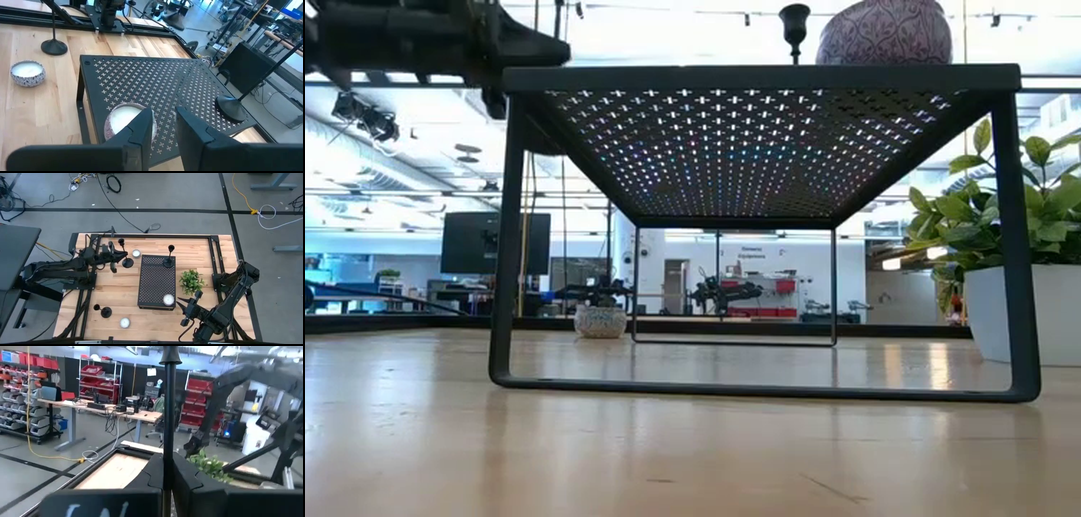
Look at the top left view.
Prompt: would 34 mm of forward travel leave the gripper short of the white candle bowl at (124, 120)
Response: Yes.

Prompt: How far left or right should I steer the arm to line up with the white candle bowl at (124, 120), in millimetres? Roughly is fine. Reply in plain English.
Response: Seen from the wrist camera, the white candle bowl at (124, 120) is offset from the fingertips by 42 mm left.

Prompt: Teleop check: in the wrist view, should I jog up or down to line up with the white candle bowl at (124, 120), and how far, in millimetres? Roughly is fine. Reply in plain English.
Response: From the hand camera's perspective, the white candle bowl at (124, 120) is offset from the gripper centerline by 47 mm down.

